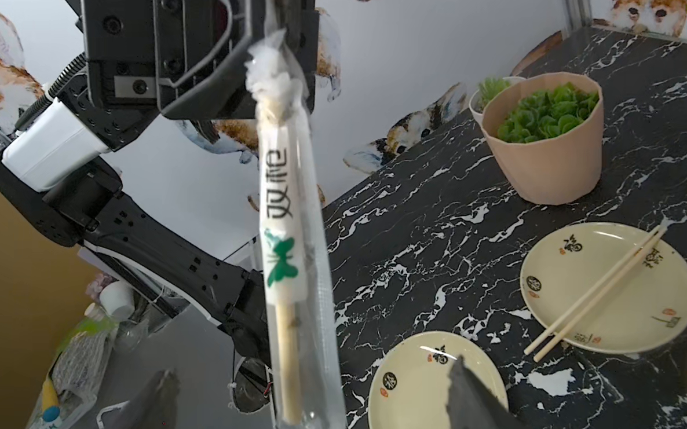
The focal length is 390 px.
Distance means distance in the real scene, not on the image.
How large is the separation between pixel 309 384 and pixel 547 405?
0.39m

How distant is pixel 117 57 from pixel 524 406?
45.4 cm

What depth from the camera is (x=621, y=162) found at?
0.54 m

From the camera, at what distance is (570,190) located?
52.1cm

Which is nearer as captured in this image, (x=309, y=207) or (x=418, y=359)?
(x=309, y=207)

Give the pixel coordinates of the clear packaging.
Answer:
[295, 236]

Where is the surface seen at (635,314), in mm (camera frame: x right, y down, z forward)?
(288, 88, 426)

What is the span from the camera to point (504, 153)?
51.0 centimetres

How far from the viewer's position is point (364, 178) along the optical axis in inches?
33.92

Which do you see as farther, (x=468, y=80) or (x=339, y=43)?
(x=468, y=80)

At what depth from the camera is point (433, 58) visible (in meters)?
0.76

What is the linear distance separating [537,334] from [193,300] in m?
0.40

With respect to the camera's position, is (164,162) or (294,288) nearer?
(294,288)

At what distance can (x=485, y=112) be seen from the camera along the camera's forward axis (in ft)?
1.79

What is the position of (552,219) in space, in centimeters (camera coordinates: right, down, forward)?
(27.2, 0.2, 53.9)

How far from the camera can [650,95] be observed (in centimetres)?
58.7

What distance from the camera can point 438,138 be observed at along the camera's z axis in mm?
768

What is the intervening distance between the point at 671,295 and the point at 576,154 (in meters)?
0.16
